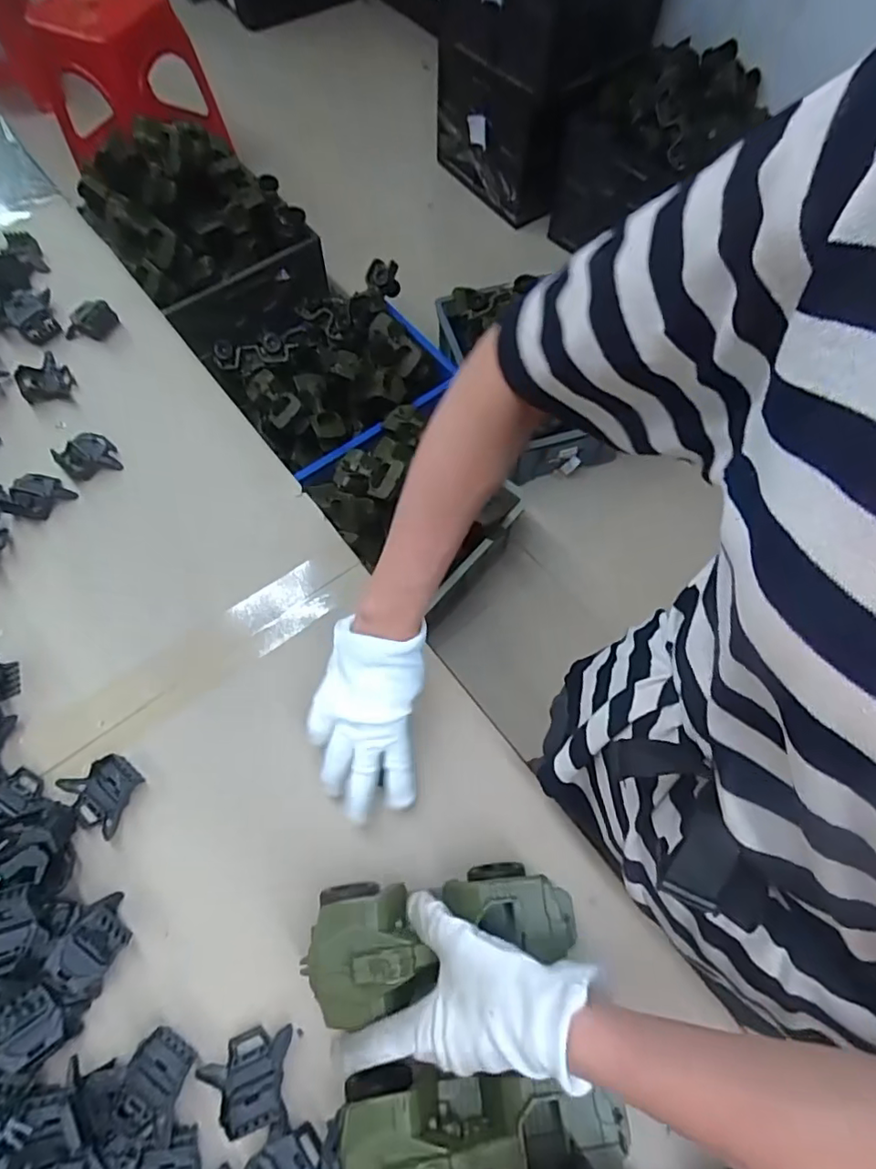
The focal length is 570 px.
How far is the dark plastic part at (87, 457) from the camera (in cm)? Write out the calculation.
Edges: (58, 466), (116, 447)
Real size ≈ 6.6 cm
Size in pixels = √((116 - 58)² + (466 - 447)²) = 61 px
Distance from the camera = focal length × real size / size in pixels = 570 × 6.6 / 61 = 61.7 cm
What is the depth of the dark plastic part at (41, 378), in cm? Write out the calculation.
Edges: (21, 395), (70, 371)
Real size ≈ 6.4 cm
Size in pixels = √((70 - 21)² + (395 - 371)²) = 55 px
Distance from the camera = focal length × real size / size in pixels = 570 × 6.4 / 55 = 66.3 cm
